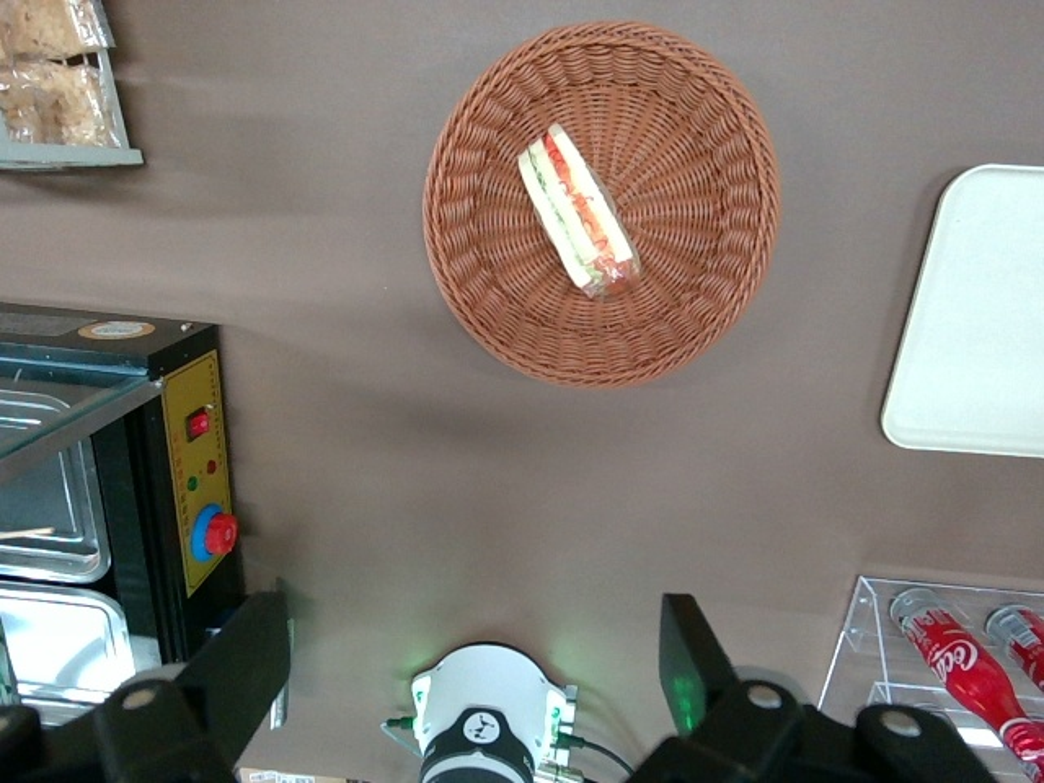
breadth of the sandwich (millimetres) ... 52
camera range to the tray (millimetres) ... 583
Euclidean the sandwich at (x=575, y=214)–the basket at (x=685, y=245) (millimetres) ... 133
